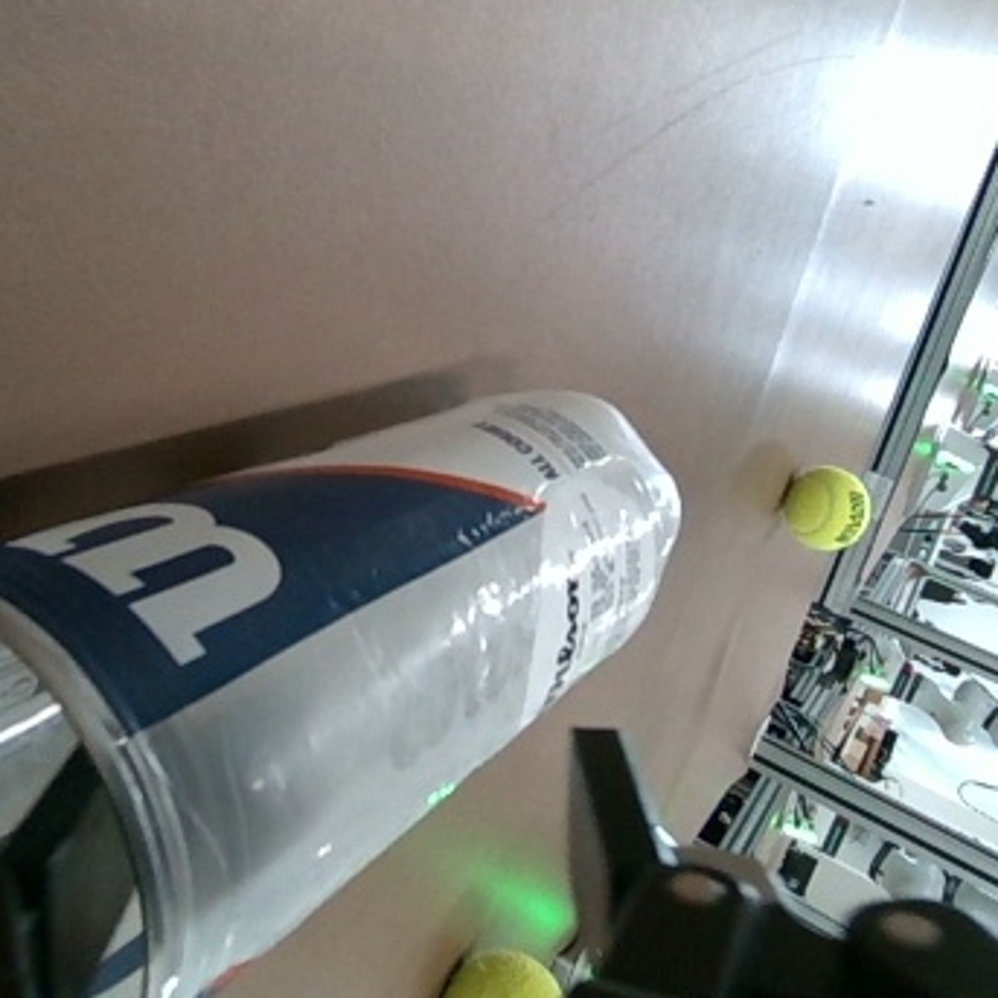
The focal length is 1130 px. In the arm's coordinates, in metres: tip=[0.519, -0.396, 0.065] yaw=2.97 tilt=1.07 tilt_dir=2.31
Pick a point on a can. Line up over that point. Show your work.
Can: pixel (356, 612)
Spot straight below the gripper: (326, 802)
Gap right in the image ≈ 0.024 m
Gap up in the image ≈ 0.011 m
Image right, in the arm's axes = (cos(yaw), sin(yaw)) = (cos(2.97), sin(2.97)) = (-0.985, 0.171)
Image up, in the arm's axes = (-sin(yaw), cos(yaw)) = (-0.171, -0.985)
Move = gap right × image right + gap up × image up = 0.024 × (-0.985, 0.171) + 0.011 × (-0.171, -0.985) = (-0.026, -0.007) m
Goal = tip + move = (0.519, -0.396) + (-0.026, -0.007) = (0.493, -0.403) m
Length of the move = √((-0.026)² + (-0.007)²) = 0.027 m
Already lined up (within 0.02 m)? 0.027 ≥ 0.02, so no
